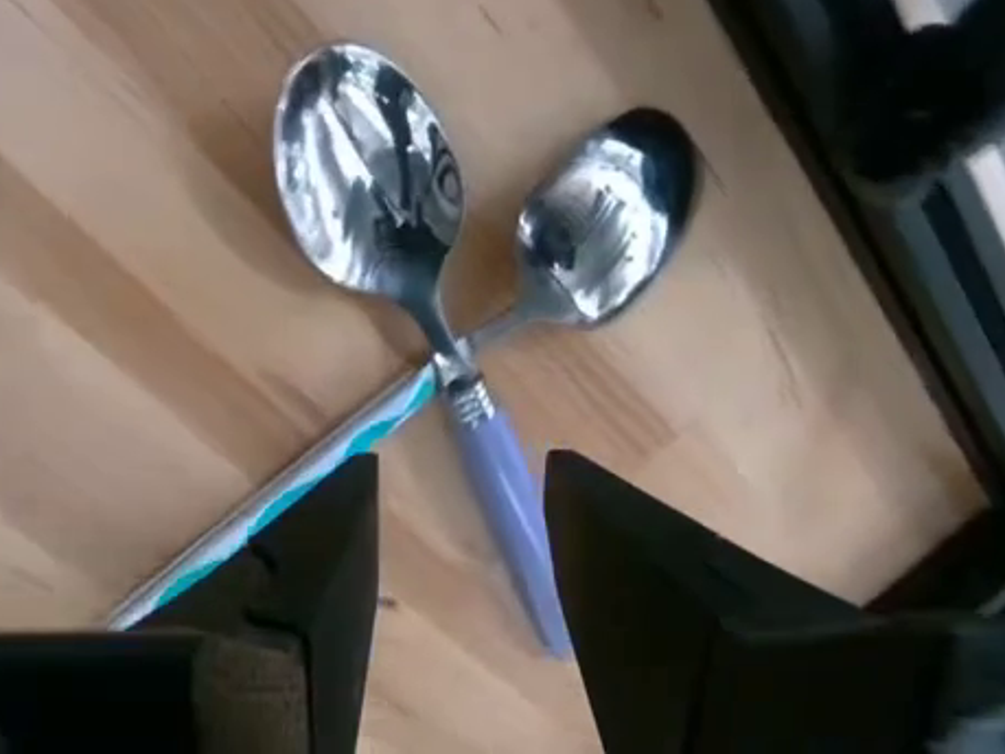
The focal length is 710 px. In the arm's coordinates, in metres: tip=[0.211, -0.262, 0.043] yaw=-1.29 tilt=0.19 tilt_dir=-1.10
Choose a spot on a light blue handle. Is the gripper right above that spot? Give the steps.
Light blue handle: at (498, 467)
Where the gripper would land: (401, 361)
Offset right in the picture ~ 0.022 m
Offset up in the picture ~ -0.027 m
Picture right, in the arm's axes = (cos(yaw), sin(yaw)) = (cos(-1.29), sin(-1.29)) = (0.277, -0.961)
Picture up, in the arm's axes = (-sin(yaw), cos(yaw)) = (0.961, 0.277)
Move = offset right * picture right + offset up * picture up = 0.022 * (0.277, -0.961) + (-0.027) * (0.961, 0.277) = (-0.020, -0.029) m
Goal = tip + move = (0.211, -0.262) + (-0.020, -0.029) = (0.191, -0.291) m
Length of the move = sqrt((-0.020)**2 + (-0.029)**2) = 0.035 m
Lined up (within 0.02 m)? 0.035 >= 0.02, so no
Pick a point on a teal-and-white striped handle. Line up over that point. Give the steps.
Teal-and-white striped handle: at (399, 402)
Where the gripper would land: (401, 361)
Offset right in the picture ~ -0.001 m
Offset up in the picture ~ -0.008 m
Picture right, in the arm's axes = (cos(yaw), sin(yaw)) = (cos(-1.29), sin(-1.29)) = (0.277, -0.961)
Picture up, in the arm's axes = (-sin(yaw), cos(yaw)) = (0.961, 0.277)
Move = offset right * picture right + offset up * picture up = -0.001 * (0.277, -0.961) + (-0.008) * (0.961, 0.277) = (-0.008, -0.001) m
Goal = tip + move = (0.211, -0.262) + (-0.008, -0.001) = (0.203, -0.263) m
Length of the move = sqrt((-0.008)**2 + (-0.001)**2) = 0.008 m
Lined up to begin with (within 0.02 m)? 0.008 < 0.02, so yes
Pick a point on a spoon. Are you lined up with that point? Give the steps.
Spoon: at (633, 161)
Where the gripper would land: (401, 361)
Offset right in the picture ~ 0.049 m
Offset up in the picture ~ 0.045 m
Picture right, in the arm's axes = (cos(yaw), sin(yaw)) = (cos(-1.29), sin(-1.29)) = (0.277, -0.961)
Picture up, in the arm's axes = (-sin(yaw), cos(yaw)) = (0.961, 0.277)
Move = offset right * picture right + offset up * picture up = 0.049 * (0.277, -0.961) + 0.045 * (0.961, 0.277) = (0.057, -0.035) m
Goal = tip + move = (0.211, -0.262) + (0.057, -0.035) = (0.268, -0.297) m
Length of the move = sqrt(0.057**2 + (-0.035)**2) = 0.067 m
Lined up (within 0.02 m)? 0.067 >= 0.02, so no
